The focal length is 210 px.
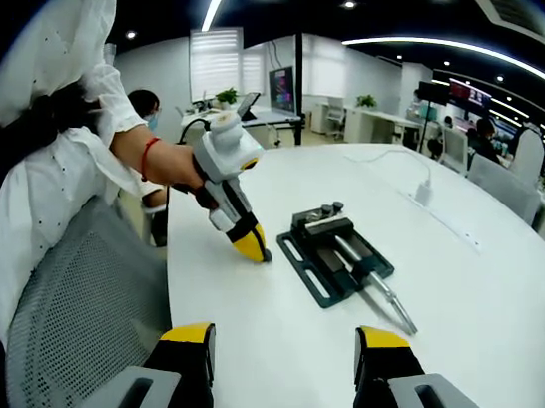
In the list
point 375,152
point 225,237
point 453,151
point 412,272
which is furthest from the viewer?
point 453,151

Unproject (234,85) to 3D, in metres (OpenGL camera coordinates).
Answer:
(-0.807, 2.498, -3.894)

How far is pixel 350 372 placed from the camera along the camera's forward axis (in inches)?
6.16

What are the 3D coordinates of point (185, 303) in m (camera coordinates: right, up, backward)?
(-0.115, -0.126, -0.236)

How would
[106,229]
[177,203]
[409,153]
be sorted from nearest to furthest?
[106,229] < [177,203] < [409,153]

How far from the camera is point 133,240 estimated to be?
0.865 ft

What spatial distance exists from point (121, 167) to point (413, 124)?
4186mm

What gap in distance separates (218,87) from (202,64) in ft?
2.071

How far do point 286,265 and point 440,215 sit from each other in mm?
429

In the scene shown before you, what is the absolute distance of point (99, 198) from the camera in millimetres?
220

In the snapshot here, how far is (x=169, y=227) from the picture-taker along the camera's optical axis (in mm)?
378

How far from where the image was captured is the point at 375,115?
319.5 cm

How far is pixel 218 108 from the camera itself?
2.879 metres

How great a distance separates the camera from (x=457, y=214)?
0.422 m

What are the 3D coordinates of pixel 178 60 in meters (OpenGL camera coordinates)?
(-1.842, 2.870, -3.159)

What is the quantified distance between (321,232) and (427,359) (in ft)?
0.758

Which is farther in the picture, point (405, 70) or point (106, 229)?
point (405, 70)

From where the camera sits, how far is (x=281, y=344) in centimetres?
19.2

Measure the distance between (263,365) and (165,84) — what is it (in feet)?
14.851

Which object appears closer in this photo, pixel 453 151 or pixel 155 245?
pixel 155 245

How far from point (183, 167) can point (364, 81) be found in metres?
6.035

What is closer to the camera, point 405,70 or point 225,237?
point 225,237

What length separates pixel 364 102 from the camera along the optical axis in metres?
3.817
